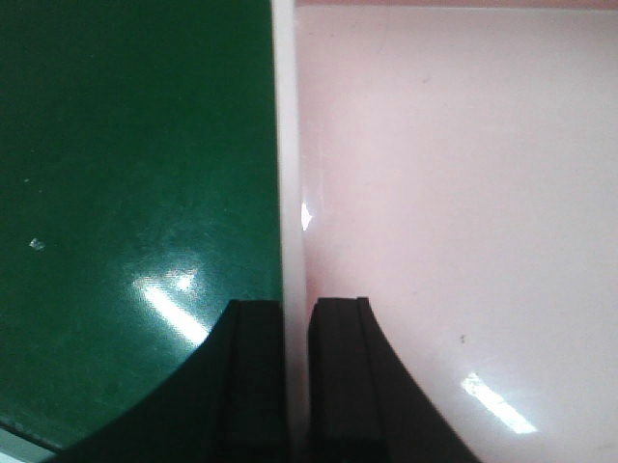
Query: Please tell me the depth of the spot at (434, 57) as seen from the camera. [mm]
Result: 211 millimetres.
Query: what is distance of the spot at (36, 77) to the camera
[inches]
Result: 14.4 inches.
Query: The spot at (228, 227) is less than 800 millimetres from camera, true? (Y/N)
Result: Y.
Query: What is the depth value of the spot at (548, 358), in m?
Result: 0.204 metres.
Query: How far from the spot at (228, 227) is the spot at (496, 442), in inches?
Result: 8.3 inches.
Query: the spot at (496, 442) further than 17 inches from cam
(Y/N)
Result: N.
